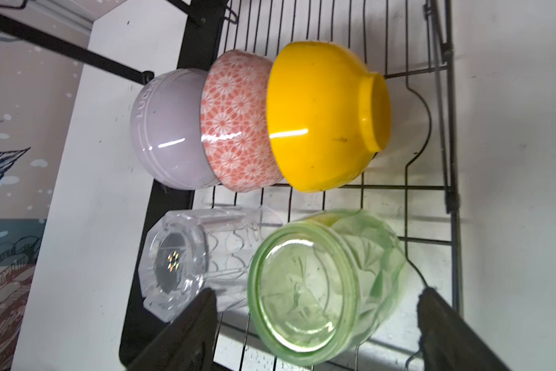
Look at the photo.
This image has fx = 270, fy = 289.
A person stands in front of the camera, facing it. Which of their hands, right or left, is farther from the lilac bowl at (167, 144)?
left
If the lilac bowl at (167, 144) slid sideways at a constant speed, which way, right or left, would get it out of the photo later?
right
